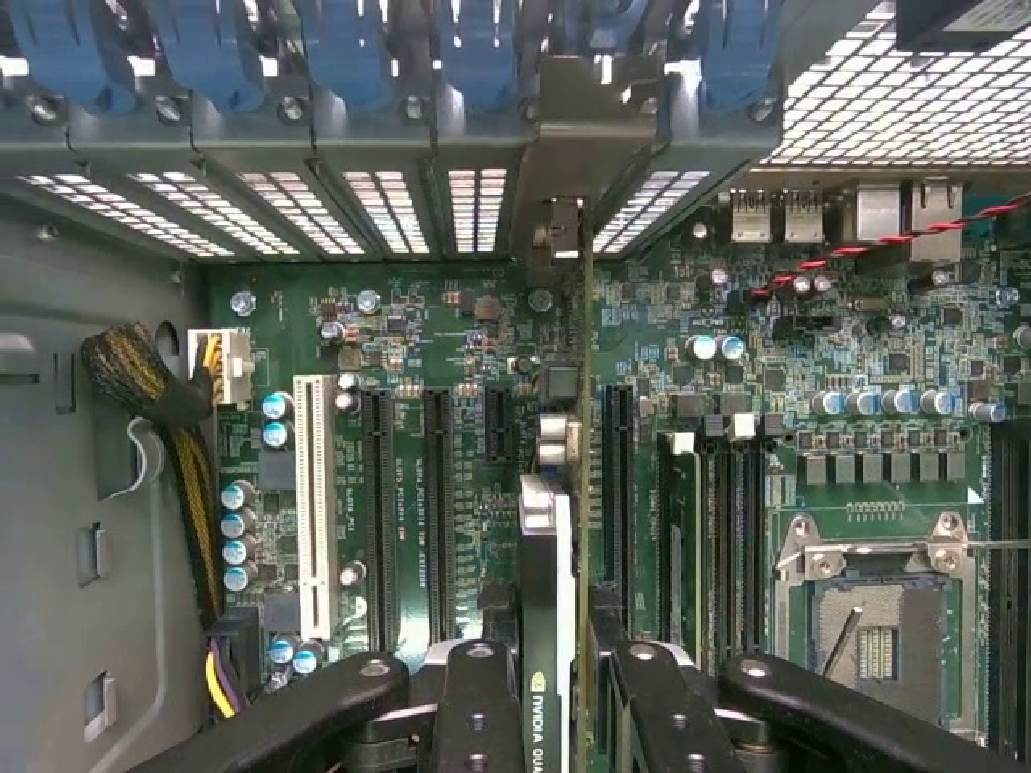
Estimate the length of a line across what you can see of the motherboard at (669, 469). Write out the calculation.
True size: about 28.2 cm
Edge pixels: (218, 447), (1010, 487)
Size in pixels = sqrt((1010 - 218)^2 + (487 - 447)^2) = 793 px
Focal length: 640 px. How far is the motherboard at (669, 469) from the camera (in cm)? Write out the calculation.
Distance = focal length * true size / size in pixels = 640 * 28.2 / 793 = 22.8 cm
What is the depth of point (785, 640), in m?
0.226
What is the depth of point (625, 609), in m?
0.220
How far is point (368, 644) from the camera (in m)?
0.218
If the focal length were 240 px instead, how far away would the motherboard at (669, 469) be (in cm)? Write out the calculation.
Distance = focal length * true size / size in pixels = 240 * 28.2 / 793 = 8.5 cm
